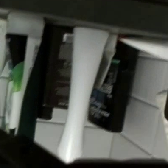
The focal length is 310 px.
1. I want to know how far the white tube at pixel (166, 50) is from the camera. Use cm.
44.3 cm or so.
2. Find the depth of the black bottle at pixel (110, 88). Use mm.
Roughly 570 mm from the viewpoint.
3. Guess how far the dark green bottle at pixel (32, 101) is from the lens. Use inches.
Looks like 20.8 in.
